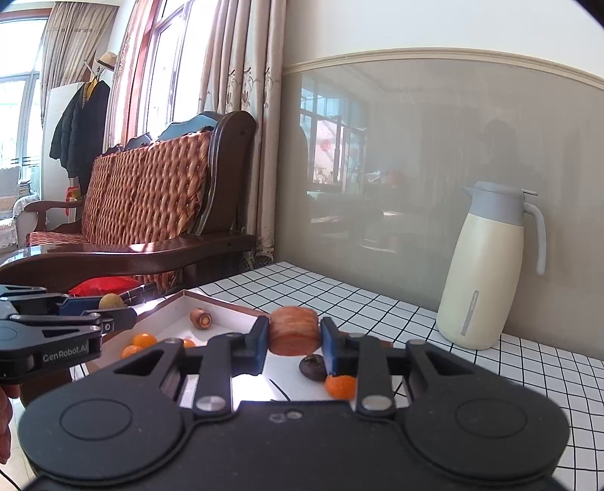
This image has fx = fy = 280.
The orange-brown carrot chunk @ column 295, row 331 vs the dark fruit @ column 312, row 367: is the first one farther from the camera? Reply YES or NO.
NO.
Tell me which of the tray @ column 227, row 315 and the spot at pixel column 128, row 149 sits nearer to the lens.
The tray @ column 227, row 315.
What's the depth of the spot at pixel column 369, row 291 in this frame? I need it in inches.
23.8 in.
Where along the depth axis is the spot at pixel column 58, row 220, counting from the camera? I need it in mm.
1805 mm.
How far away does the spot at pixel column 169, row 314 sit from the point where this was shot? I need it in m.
0.398 m.
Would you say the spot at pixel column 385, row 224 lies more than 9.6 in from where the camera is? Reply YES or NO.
YES.
